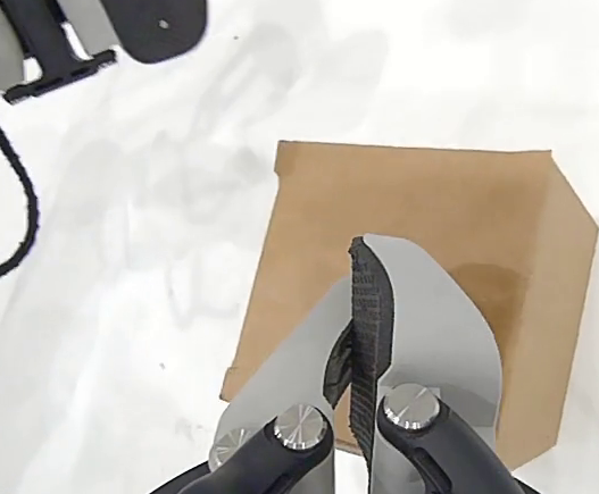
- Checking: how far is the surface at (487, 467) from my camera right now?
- Estimated at 7.5 cm.
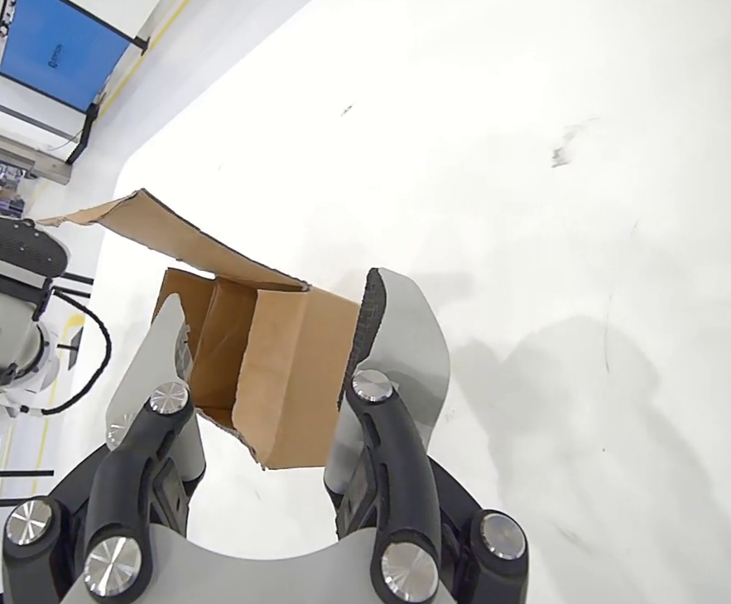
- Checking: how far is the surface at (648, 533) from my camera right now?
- Estimated at 15.4 cm.
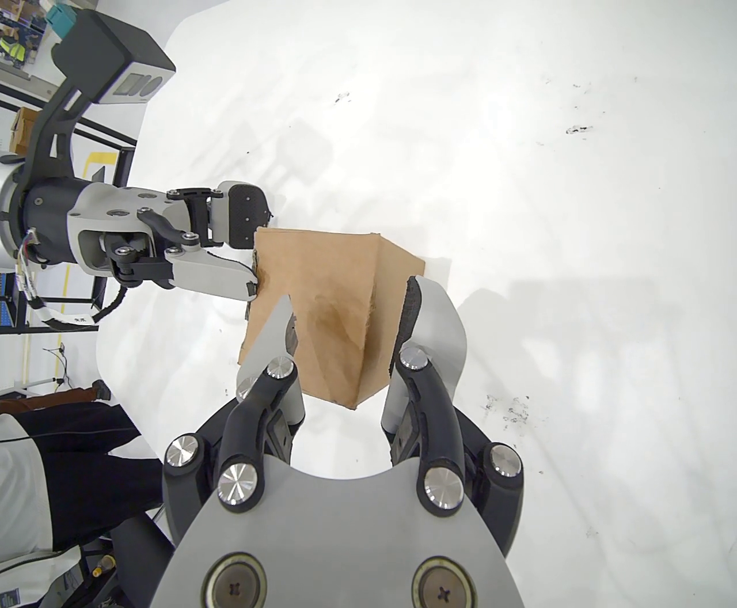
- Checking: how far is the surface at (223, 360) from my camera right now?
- Estimated at 29.8 cm.
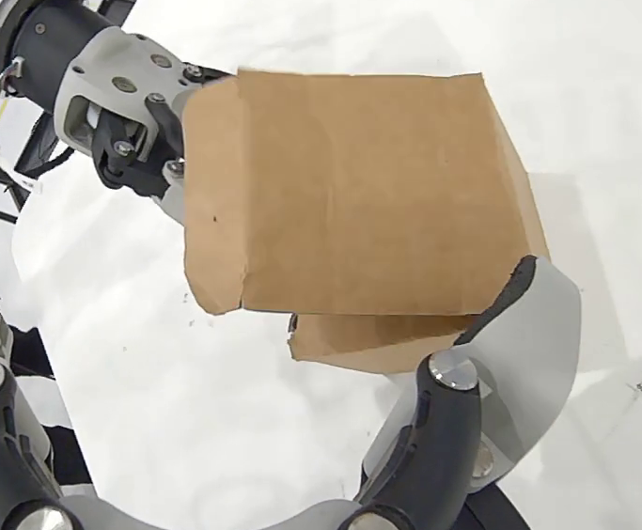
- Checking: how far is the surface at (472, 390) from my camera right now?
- Estimated at 8.4 cm.
